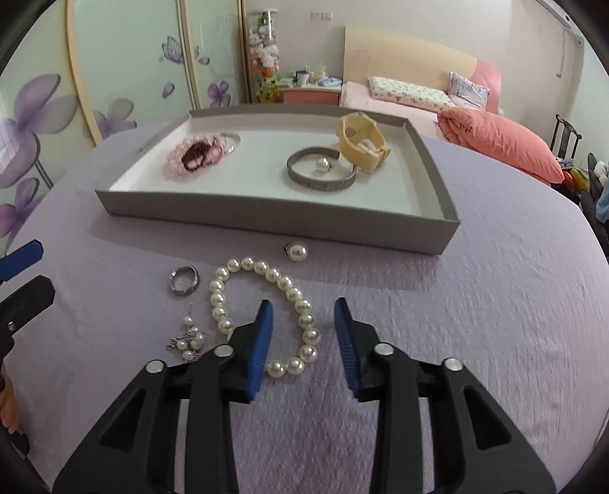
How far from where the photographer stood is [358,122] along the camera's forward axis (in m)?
0.236

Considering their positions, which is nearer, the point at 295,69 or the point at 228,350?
the point at 228,350

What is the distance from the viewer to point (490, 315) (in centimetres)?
12.2

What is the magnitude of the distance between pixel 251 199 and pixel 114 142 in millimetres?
479

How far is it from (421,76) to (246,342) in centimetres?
221.1

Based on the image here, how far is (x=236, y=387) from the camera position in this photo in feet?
0.203

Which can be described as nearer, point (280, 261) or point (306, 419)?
point (306, 419)

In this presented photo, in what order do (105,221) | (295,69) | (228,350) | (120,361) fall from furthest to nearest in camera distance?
(295,69), (105,221), (120,361), (228,350)

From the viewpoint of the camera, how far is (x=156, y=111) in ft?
2.977

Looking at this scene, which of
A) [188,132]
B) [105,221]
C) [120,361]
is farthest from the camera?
[188,132]

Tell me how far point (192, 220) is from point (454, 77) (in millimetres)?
2189

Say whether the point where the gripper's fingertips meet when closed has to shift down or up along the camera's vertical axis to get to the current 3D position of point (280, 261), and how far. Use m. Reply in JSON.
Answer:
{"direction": "up", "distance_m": 0.027}

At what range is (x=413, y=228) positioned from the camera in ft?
0.453

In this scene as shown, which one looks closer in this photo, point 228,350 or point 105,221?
point 228,350

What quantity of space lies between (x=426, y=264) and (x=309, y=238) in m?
0.087

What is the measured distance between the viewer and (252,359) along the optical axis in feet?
0.248

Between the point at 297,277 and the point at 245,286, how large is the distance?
0.108ft

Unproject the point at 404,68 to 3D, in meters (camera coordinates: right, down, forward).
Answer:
(0.832, -1.479, 1.387)

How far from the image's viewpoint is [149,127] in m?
0.365

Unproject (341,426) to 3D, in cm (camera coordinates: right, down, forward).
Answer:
(1.8, 8.9, 9.0)

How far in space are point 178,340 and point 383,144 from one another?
250 mm

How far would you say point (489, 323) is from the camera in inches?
4.64

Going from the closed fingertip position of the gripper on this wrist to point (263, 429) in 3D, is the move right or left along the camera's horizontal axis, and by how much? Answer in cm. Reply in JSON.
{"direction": "left", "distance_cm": 2.1}

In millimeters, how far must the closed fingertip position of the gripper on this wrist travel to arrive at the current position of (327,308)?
13

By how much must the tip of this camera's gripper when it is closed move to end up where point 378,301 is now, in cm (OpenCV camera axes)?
(4.4, -0.4, 0.5)

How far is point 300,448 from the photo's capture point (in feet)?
0.271

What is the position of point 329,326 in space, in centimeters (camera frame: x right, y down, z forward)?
(1.4, 4.5, 12.5)
